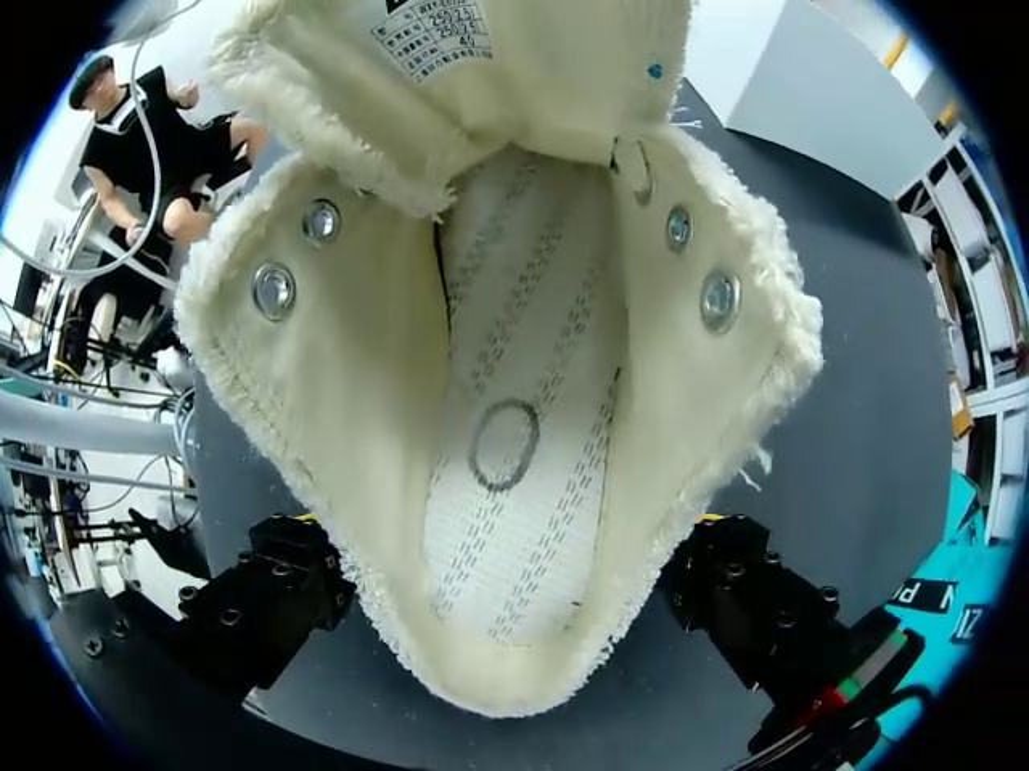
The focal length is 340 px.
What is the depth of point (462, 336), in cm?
12.7
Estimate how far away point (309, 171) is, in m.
0.046
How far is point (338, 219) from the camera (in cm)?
6.1
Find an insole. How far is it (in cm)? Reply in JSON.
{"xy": [537, 314], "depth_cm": 12.7}
